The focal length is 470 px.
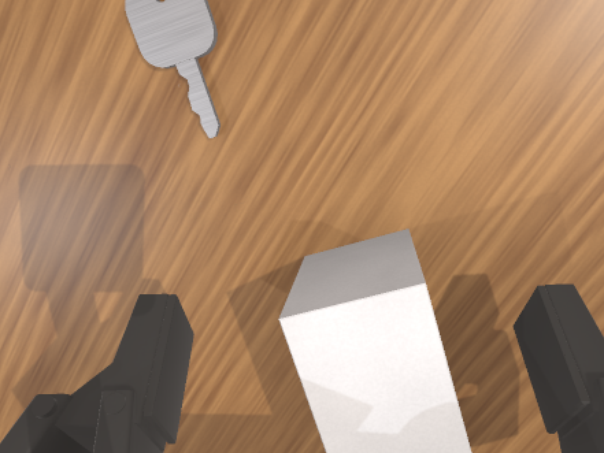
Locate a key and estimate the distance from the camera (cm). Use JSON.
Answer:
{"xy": [177, 33], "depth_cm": 14.1}

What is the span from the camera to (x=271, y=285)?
162mm

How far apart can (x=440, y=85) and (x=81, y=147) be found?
0.12 metres

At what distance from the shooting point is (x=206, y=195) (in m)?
0.16

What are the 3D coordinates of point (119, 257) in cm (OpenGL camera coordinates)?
(-6.3, -1.1, -16.7)

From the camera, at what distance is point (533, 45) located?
0.13 meters

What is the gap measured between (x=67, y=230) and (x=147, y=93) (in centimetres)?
5.6

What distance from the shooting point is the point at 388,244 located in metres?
0.14

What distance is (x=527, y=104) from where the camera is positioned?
5.35 inches

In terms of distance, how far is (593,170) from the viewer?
138mm

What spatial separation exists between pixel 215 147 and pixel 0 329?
110 millimetres

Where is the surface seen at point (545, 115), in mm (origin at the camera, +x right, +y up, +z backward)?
(72, 33, -136)

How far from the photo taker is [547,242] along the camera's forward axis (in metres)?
0.14

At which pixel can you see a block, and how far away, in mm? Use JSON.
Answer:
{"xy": [386, 401], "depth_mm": 113}

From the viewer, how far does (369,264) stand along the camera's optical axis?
128mm

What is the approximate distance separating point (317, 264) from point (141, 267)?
6.5 cm
